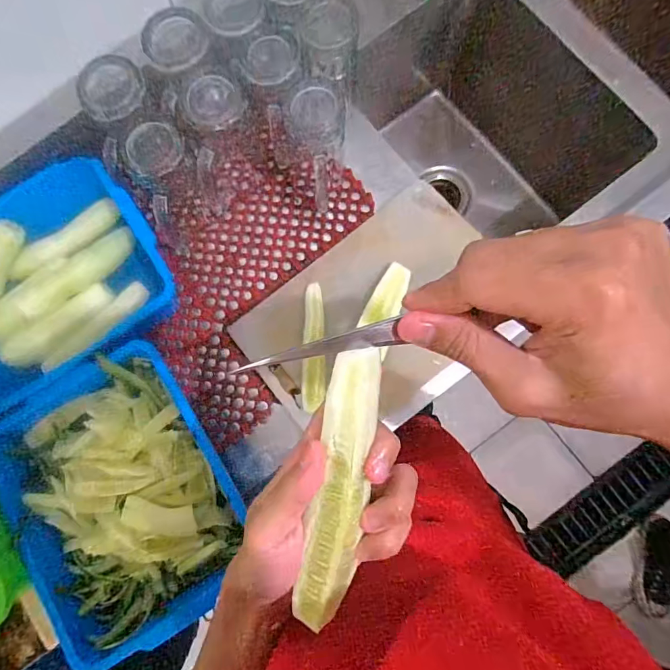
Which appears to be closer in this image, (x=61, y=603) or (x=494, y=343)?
(x=494, y=343)

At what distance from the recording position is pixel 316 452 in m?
0.226

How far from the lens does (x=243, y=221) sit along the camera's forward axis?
2.044 ft

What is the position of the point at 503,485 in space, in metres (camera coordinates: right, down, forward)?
(0.450, 0.408, 1.153)

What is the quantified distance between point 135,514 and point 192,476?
7.1 centimetres

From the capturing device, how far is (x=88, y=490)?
44.0 centimetres

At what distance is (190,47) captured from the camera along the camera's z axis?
19.90 inches

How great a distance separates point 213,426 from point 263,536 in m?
0.371

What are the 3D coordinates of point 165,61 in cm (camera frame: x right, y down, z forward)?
(-20.0, -31.9, 50.1)

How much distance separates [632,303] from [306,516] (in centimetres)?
18.5

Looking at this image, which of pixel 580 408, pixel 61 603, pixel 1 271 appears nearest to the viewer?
pixel 580 408

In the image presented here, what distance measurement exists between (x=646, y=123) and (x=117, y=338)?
0.796 metres

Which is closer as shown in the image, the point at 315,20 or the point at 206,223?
the point at 315,20

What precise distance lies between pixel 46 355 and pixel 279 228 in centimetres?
36.5

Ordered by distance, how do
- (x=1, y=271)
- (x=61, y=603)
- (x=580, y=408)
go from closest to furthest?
1. (x=580, y=408)
2. (x=61, y=603)
3. (x=1, y=271)

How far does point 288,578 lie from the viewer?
0.747ft

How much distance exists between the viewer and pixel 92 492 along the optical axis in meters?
0.440

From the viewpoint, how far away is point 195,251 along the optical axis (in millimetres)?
616

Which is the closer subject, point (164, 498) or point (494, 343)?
point (494, 343)

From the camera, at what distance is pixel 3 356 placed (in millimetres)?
522

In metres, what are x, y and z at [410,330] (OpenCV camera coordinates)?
(0.035, -0.001, 0.203)

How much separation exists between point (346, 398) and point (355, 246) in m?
0.417

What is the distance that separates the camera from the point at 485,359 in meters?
0.195
